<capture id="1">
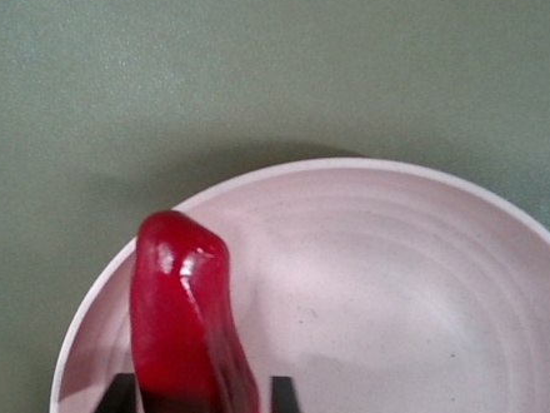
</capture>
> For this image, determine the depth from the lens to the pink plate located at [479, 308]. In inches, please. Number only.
7.1
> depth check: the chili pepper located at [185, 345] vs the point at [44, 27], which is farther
point at [44, 27]
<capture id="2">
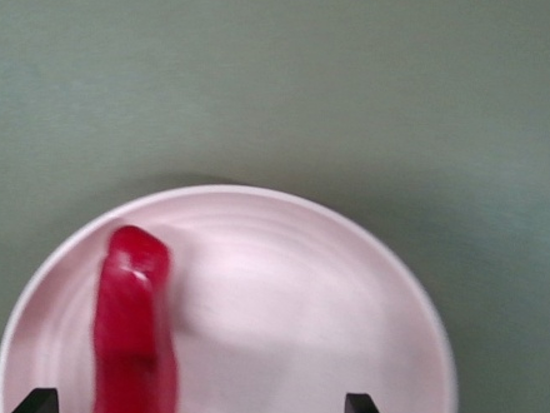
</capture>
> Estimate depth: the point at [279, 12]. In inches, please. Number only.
8.5
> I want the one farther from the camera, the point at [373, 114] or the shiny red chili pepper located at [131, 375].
point at [373, 114]
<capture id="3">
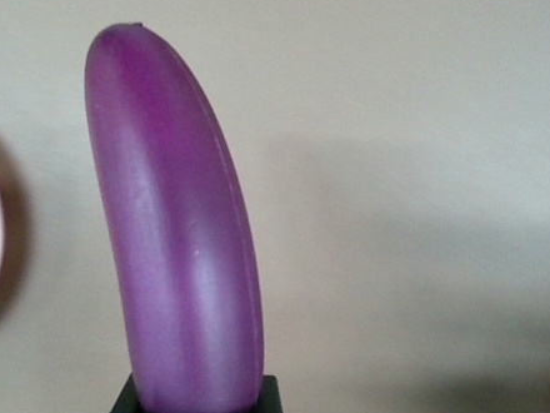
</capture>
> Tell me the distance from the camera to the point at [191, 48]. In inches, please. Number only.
13.2
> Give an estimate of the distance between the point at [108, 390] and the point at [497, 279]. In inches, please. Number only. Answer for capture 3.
11.4
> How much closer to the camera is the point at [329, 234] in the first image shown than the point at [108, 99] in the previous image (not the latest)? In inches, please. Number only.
1.5
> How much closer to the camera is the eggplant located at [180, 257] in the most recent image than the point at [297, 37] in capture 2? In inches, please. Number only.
4.0
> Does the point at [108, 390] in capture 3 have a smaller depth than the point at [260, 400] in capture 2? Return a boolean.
false
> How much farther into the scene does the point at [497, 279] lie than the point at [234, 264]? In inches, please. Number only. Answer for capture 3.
8.6
